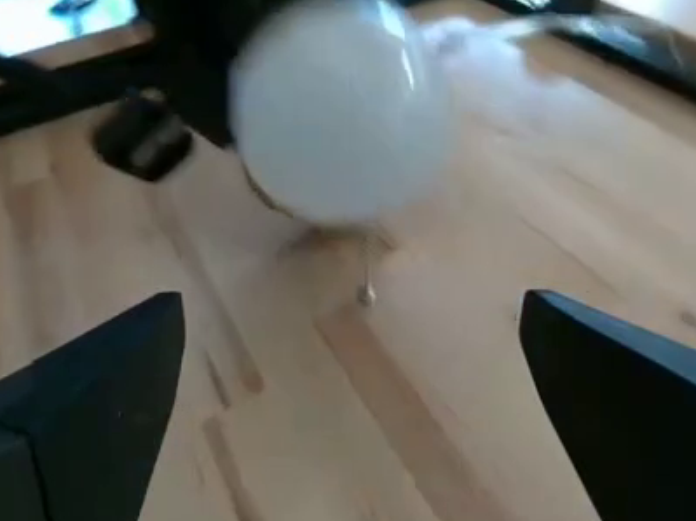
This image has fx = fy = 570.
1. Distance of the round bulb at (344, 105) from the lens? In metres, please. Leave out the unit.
0.131
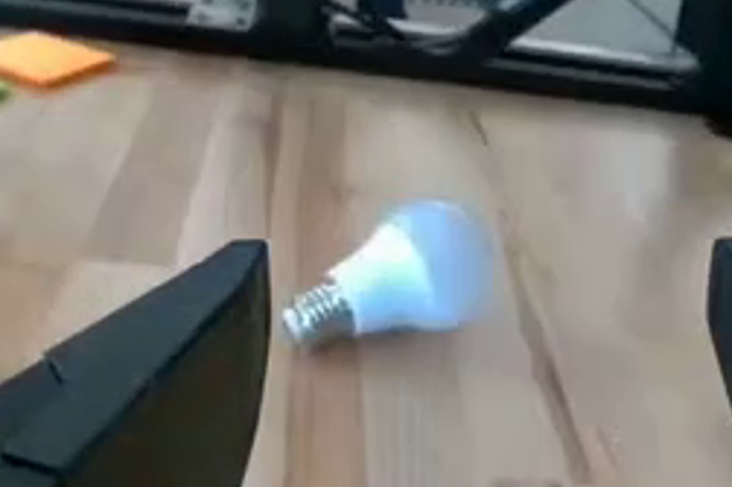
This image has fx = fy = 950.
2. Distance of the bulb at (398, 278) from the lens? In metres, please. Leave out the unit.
0.396
